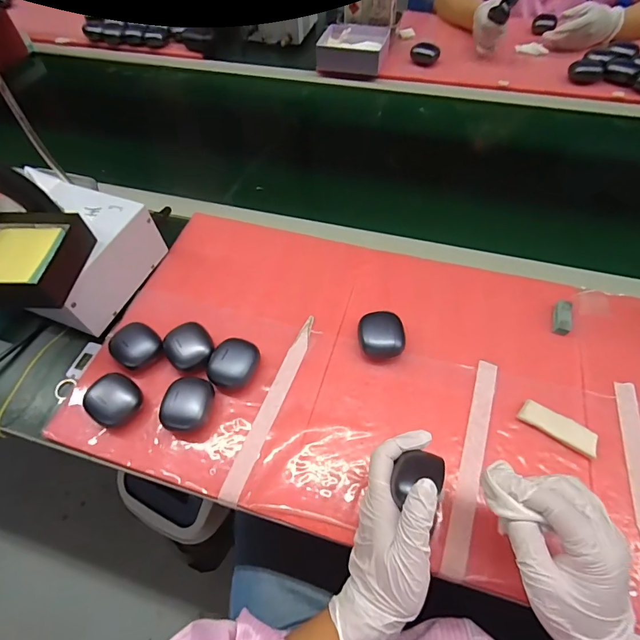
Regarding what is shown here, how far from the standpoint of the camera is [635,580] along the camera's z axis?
325mm

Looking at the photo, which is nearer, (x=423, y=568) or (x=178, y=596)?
(x=423, y=568)

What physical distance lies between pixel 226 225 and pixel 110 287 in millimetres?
185

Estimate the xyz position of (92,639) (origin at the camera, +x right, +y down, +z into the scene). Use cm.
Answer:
(-54.4, 76.3, 95.1)

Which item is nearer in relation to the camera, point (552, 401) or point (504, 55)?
point (552, 401)

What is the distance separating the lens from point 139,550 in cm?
115.4

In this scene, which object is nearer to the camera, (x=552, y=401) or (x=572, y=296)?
(x=552, y=401)

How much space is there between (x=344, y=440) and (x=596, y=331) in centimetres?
31.0

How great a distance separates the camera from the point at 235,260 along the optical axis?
53.5 cm

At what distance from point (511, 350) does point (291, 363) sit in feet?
0.810

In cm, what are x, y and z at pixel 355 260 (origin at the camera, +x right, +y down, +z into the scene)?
(4.7, -7.9, 53.5)

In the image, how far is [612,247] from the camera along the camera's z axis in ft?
3.658

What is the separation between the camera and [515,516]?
27.5cm

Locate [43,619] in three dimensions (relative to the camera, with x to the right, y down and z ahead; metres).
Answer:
(-0.676, 0.732, 0.973)

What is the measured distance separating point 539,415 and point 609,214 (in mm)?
969

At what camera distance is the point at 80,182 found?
576 millimetres

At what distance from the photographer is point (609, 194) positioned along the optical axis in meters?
1.058

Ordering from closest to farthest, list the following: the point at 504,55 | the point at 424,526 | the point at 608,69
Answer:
the point at 424,526, the point at 608,69, the point at 504,55

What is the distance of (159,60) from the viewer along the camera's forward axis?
3.138 feet

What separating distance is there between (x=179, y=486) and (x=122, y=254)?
10.84 inches

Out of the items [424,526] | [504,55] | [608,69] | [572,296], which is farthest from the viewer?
[504,55]

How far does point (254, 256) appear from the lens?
1.776 feet

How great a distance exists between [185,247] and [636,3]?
3.833ft
